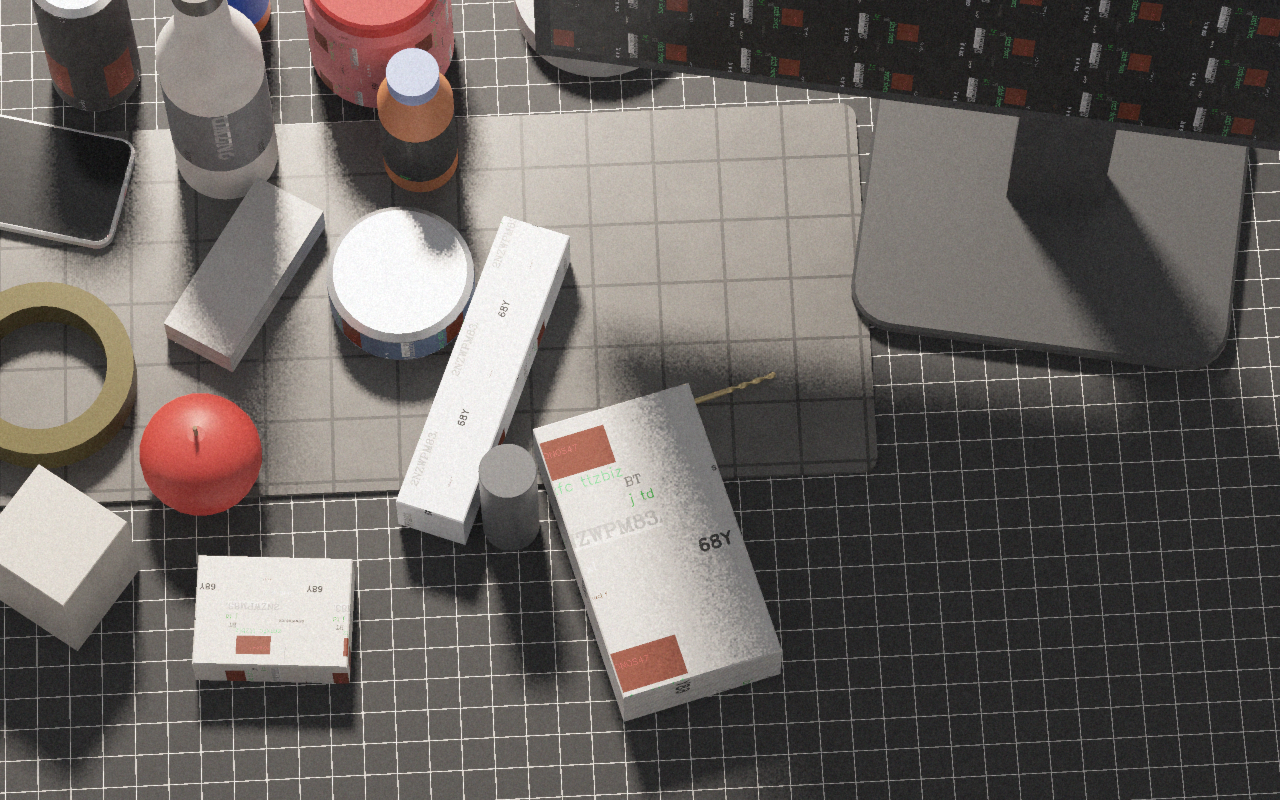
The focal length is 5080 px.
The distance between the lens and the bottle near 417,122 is 2.89m.
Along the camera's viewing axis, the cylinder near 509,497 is 2.81m out.
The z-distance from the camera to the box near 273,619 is 2.85m.
